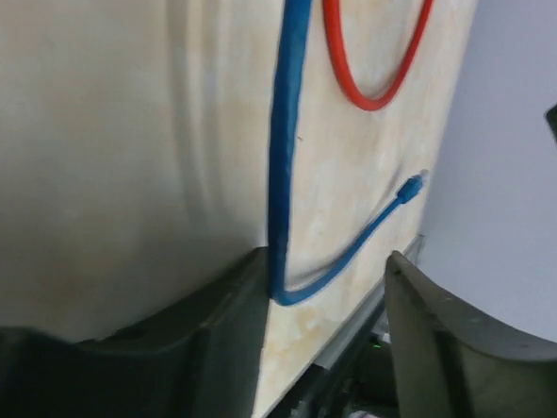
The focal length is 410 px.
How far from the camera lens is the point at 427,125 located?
1.312 ft

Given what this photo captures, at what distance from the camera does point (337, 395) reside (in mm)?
308

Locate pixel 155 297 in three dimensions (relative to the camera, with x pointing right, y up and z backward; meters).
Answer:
(-0.032, -0.023, -0.111)

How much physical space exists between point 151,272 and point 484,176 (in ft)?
1.85

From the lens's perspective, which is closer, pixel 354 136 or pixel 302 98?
pixel 302 98

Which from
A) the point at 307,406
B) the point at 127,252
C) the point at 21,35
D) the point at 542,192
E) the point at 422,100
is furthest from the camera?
the point at 542,192

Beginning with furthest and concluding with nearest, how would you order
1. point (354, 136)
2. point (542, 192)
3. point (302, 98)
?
1. point (542, 192)
2. point (354, 136)
3. point (302, 98)

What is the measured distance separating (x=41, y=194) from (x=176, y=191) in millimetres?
34

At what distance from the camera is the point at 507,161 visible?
0.54 meters

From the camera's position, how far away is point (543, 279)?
544 mm

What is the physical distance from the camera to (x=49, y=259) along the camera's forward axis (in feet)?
0.27

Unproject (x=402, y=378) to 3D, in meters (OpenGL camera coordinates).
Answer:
(0.034, -0.046, -0.107)

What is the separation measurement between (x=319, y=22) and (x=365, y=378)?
0.29 metres

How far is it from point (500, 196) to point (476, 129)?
0.10m

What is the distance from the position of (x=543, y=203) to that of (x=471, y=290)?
16.7 cm

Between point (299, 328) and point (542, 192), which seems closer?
point (299, 328)

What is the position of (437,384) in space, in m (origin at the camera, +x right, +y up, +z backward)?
(0.030, -0.033, -0.073)

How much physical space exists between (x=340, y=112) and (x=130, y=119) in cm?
11.8

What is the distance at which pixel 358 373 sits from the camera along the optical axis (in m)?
0.34

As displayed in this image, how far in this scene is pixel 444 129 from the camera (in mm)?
529

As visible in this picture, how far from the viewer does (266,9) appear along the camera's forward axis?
4.64 inches

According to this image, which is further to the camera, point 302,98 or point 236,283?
point 302,98

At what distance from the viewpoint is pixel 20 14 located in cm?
6.6
